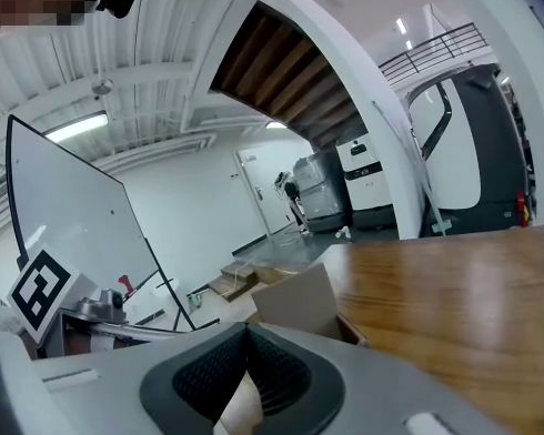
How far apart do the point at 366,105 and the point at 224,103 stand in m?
2.110

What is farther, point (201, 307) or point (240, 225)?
point (240, 225)

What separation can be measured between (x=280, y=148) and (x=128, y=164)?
10.800 ft

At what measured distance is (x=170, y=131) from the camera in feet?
8.143

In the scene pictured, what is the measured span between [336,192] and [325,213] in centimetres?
31.2

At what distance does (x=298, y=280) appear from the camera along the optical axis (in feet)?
0.535

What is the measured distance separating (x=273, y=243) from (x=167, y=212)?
192.2cm

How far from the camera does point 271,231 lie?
3.619 metres

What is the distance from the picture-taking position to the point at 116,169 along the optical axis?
1976 millimetres

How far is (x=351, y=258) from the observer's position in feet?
1.568

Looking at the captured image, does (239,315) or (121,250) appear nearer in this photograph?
(121,250)

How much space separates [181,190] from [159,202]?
0.447 m

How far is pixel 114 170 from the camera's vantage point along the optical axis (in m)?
1.965

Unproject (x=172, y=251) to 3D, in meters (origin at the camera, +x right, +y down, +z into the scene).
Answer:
(-1.648, 0.544, 2.454)

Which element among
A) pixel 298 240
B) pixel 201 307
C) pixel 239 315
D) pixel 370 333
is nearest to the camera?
pixel 370 333

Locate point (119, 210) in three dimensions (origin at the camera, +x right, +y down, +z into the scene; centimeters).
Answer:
(-111.4, -8.5, 94.7)

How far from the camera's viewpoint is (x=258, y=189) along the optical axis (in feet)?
11.702

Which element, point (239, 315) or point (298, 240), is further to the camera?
point (298, 240)

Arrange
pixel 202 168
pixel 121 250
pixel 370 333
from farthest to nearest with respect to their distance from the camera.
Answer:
pixel 202 168
pixel 121 250
pixel 370 333

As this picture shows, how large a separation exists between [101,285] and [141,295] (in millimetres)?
2155

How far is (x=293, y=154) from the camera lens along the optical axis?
431.1cm

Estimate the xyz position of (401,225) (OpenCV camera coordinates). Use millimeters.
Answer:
(806, 33, 938)

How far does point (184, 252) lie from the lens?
8.419ft
